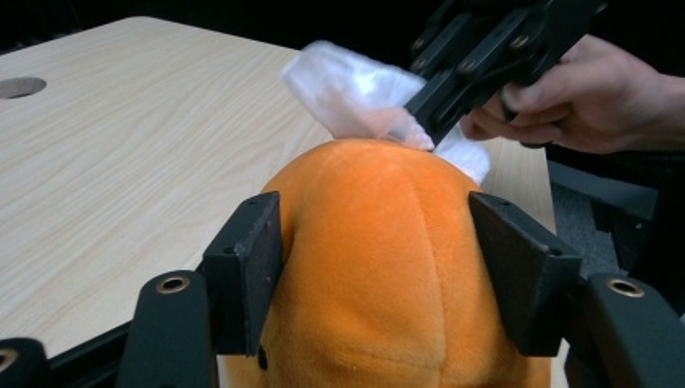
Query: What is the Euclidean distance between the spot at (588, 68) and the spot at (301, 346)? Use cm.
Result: That's roughly 19.5 cm.
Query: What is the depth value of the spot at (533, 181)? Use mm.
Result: I'd estimate 313 mm.
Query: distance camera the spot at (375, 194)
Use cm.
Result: It's roughly 9.0 cm from the lens.
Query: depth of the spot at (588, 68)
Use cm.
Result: 17.9 cm.
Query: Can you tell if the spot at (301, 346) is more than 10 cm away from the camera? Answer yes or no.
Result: No
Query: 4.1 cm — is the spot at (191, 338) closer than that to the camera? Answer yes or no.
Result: No
